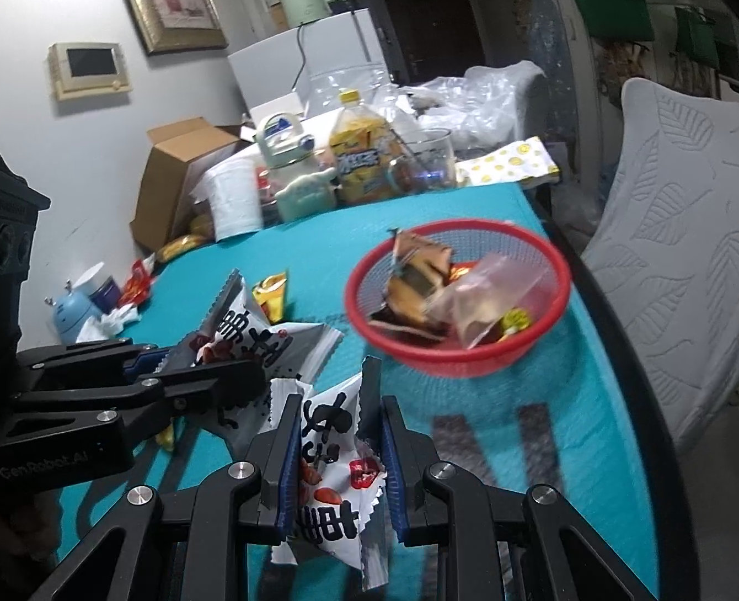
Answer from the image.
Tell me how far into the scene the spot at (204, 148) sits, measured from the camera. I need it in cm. 58.1
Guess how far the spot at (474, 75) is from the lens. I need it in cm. 74.0
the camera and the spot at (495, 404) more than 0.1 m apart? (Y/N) Y
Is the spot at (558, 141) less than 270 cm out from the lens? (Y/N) Y
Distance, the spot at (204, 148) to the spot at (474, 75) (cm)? 70.2
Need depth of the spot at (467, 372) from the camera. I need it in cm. 22.1
